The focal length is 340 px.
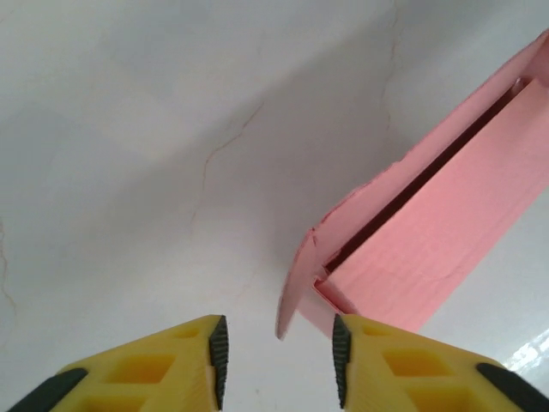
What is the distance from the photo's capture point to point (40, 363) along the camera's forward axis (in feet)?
0.964

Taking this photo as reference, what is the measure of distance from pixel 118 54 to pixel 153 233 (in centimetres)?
18.1

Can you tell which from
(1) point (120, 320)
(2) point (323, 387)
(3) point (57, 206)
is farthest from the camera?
(3) point (57, 206)

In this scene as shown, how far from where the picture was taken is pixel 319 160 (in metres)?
0.282

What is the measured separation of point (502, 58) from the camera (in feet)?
0.892

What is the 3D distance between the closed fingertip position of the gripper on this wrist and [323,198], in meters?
0.192

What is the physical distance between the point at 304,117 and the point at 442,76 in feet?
0.386

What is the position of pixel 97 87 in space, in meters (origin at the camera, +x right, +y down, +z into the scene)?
(-0.173, -0.114, 0.325)

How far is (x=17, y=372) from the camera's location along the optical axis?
29.6 cm

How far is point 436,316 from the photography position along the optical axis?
0.252 m

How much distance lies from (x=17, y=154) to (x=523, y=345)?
46.6 centimetres

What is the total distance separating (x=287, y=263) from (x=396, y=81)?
17.7 centimetres

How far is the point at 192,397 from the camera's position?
6.1cm

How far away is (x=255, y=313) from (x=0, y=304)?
24.0cm

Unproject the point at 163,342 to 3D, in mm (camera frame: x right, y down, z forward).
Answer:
(-25, 30, 74)

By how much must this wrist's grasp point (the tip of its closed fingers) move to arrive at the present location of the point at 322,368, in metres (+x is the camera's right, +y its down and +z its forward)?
(0.035, 0.091, 0.165)

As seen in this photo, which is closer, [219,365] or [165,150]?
[219,365]

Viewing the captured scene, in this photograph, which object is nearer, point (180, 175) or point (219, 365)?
point (219, 365)

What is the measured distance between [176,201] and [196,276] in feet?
0.223

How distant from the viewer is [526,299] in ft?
0.803

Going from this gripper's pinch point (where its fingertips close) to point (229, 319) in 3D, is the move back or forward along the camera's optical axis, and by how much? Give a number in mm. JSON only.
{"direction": "forward", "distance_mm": 181}

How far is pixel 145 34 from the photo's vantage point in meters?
0.325

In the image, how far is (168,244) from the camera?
0.292 meters

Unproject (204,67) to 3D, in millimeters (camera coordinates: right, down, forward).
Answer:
(-65, -128, 311)

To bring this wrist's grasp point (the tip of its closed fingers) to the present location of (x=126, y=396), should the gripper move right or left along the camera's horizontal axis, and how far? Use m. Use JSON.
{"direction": "left", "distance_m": 0.028}

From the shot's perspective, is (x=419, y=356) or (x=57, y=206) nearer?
(x=419, y=356)

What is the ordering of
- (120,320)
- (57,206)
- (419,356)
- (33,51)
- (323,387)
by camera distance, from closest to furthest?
(419,356) → (323,387) → (120,320) → (57,206) → (33,51)
